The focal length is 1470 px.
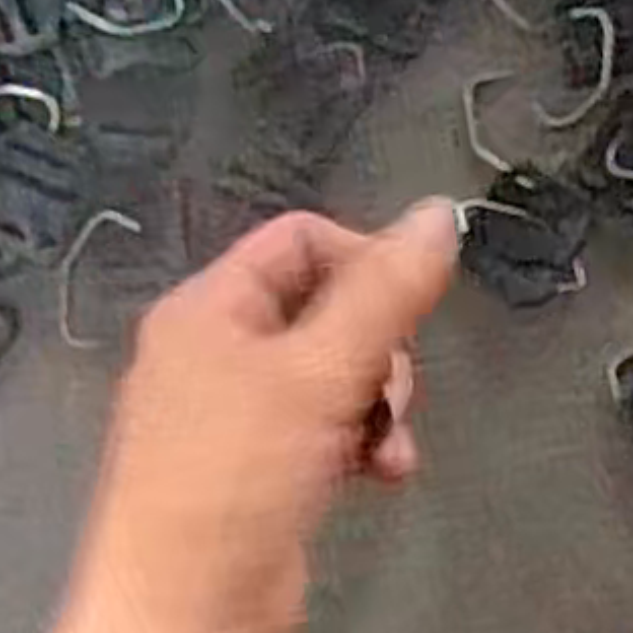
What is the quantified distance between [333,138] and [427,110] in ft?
0.09

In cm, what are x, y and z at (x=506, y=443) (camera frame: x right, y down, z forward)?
(5.3, 3.6, 40.9)

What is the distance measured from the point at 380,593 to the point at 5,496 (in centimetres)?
11.3

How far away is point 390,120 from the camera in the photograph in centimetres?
41.6

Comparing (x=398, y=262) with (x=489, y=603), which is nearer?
(x=398, y=262)

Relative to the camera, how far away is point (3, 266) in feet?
1.42

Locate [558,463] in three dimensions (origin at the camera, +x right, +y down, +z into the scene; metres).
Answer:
(0.068, 0.041, 0.407)

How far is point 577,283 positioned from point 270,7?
0.12 metres

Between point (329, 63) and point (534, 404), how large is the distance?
11.2cm

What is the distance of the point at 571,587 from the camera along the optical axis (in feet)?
1.34

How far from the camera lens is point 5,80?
0.43 meters

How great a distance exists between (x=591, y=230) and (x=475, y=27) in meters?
0.07

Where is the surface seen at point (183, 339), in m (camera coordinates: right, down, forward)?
(-0.030, 0.005, 0.337)

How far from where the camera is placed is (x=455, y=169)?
1.347 ft

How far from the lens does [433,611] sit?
41.2cm

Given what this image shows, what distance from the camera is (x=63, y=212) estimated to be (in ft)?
1.39

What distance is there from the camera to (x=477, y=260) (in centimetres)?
40.7

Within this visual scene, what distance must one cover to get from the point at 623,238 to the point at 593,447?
5.9cm

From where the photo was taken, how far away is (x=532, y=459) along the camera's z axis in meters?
0.41

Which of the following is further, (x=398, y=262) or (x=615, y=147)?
(x=615, y=147)
